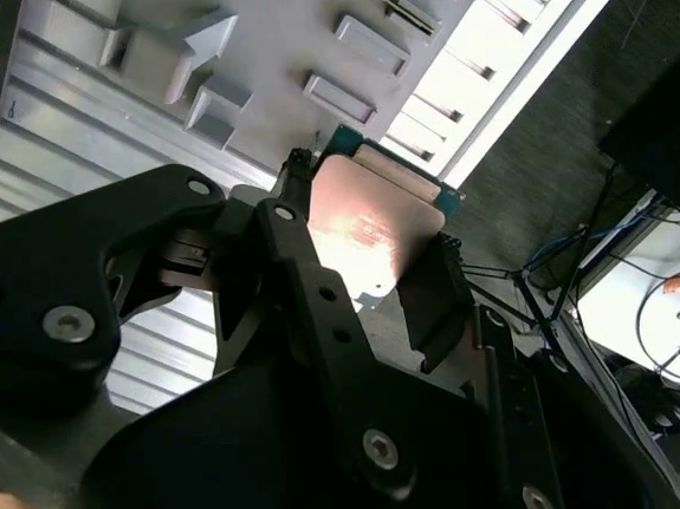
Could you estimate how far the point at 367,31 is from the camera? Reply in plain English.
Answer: Roughly 332 mm.
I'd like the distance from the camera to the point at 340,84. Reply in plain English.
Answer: Around 363 mm.
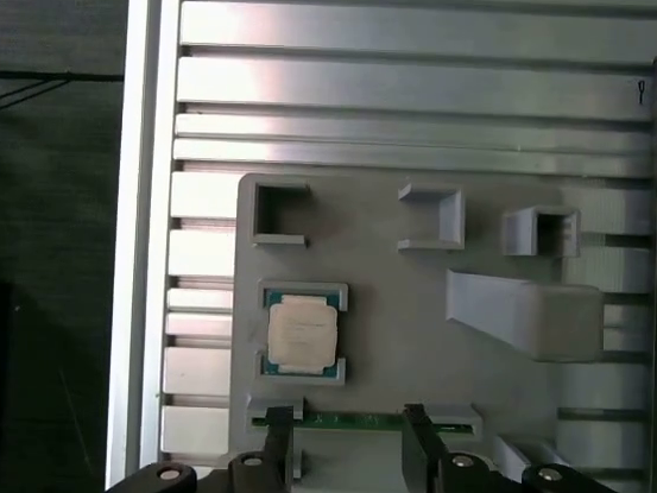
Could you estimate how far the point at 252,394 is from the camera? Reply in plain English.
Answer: Roughly 311 mm.
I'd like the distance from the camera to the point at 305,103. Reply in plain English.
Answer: Around 323 mm.
